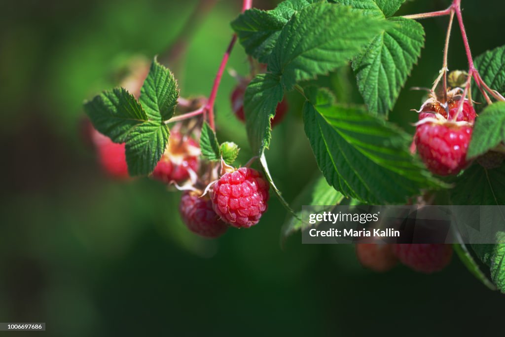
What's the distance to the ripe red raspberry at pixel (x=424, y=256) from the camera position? ~9.3 in
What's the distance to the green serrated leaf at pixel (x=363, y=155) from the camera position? ~7.5 in
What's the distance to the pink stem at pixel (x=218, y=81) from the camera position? ~9.1 in
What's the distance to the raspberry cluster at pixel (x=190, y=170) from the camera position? ~9.5 in
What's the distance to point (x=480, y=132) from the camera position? ~7.1 in
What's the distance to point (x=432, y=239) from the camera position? ~9.1 in
